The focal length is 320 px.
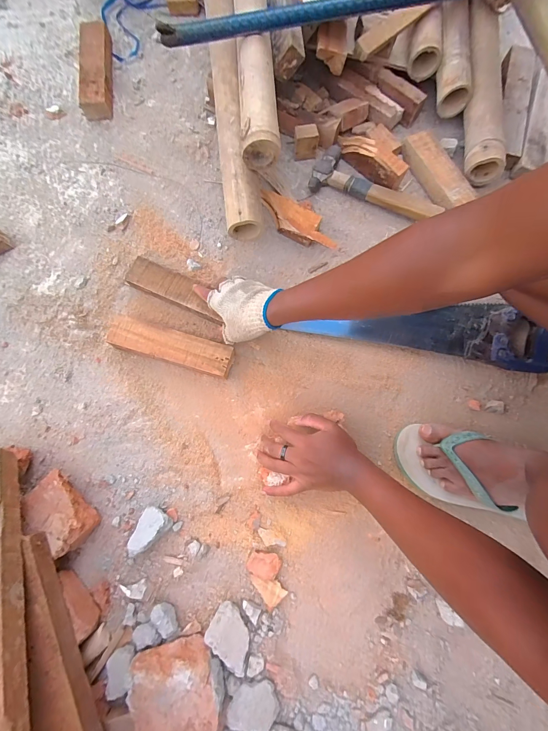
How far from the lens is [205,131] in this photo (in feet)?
2.323

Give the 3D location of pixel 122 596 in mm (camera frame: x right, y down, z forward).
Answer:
(-230, 351, 478)

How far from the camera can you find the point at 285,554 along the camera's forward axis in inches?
19.83

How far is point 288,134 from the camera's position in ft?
2.277

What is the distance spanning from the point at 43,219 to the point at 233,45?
0.496 metres

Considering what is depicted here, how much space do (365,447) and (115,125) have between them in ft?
2.855

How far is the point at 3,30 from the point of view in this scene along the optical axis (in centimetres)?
75.8

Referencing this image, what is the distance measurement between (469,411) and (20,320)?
0.855 metres

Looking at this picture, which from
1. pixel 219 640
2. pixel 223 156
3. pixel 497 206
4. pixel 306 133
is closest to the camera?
pixel 497 206

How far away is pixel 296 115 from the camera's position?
0.658 metres

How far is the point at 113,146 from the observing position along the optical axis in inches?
27.26

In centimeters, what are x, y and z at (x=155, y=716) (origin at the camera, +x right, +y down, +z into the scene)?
(-15.3, 45.3, 40.7)

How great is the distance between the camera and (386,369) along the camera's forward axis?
1.913 feet

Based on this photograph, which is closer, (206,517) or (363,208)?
(206,517)

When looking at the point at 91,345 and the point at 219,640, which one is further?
the point at 91,345

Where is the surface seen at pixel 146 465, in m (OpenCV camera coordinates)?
(-0.218, 0.171, 0.540)

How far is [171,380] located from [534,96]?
989 mm

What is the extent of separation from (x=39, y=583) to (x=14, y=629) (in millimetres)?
61

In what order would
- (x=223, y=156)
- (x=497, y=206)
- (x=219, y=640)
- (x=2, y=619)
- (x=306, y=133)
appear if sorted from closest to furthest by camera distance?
(x=497, y=206), (x=2, y=619), (x=219, y=640), (x=223, y=156), (x=306, y=133)

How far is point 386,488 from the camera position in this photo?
1.336ft

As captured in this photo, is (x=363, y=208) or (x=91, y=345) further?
(x=363, y=208)

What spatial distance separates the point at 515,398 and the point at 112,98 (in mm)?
1053

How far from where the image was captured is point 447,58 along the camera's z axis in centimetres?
64.7
